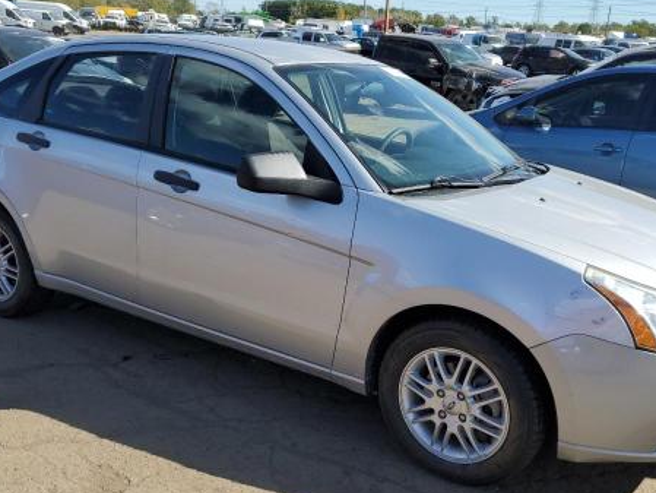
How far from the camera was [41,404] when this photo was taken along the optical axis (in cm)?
377

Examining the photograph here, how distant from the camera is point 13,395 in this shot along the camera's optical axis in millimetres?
3843

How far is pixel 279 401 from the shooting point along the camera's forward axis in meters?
3.89

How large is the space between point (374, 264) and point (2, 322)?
271 centimetres

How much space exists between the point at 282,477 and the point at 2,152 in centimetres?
260

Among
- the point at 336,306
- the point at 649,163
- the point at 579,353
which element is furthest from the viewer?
the point at 649,163

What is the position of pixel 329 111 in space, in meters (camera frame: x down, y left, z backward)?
(-0.64, -0.01, -3.60)

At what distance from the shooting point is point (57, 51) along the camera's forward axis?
4.52 meters

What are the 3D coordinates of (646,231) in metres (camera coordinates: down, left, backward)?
(-0.07, -1.42, -3.34)

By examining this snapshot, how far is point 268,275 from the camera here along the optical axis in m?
3.46

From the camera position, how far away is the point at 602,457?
9.50ft

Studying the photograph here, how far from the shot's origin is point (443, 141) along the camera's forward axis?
396 centimetres

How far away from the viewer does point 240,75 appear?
3730 mm

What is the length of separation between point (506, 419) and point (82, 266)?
2.46m

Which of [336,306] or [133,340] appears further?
[133,340]

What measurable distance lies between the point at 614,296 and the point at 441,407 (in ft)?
2.81

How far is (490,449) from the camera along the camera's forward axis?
3.08m

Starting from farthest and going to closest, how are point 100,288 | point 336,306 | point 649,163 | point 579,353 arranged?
point 649,163 → point 100,288 → point 336,306 → point 579,353

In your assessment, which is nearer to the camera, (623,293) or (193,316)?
(623,293)

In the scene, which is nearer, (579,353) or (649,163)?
(579,353)

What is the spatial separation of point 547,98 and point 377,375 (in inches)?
183

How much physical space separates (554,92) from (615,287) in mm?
4711

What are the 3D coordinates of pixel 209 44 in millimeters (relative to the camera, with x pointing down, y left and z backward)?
(-1057, 618, -4001)
